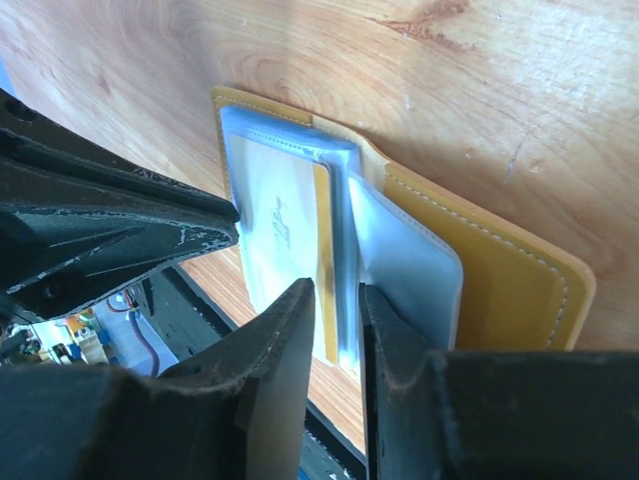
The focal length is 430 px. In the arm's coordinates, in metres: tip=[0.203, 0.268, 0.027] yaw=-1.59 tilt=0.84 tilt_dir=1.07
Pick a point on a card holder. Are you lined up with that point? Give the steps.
Card holder: pixel (528, 284)
Going straight down, the gripper lands at: (337, 288)
Offset right in the image ~ 0.060 m
Offset up in the image ~ 0.027 m
Image right, in the arm's axes = (cos(yaw), sin(yaw)) = (cos(-1.59), sin(-1.59)) = (-0.019, -1.000)
Image up, in the arm's axes = (-sin(yaw), cos(yaw)) = (1.000, -0.019)
Move = offset right * image right + offset up * image up = 0.060 * (-0.019, -1.000) + 0.027 * (1.000, -0.019) = (0.026, -0.061) m
New position = tip + move = (0.203, 0.268) + (0.026, -0.061) = (0.229, 0.207) m
Distance to move = sqrt(0.026**2 + (-0.061)**2) = 0.066 m
Lined up (within 0.02 m)? 0.066 >= 0.02, so no
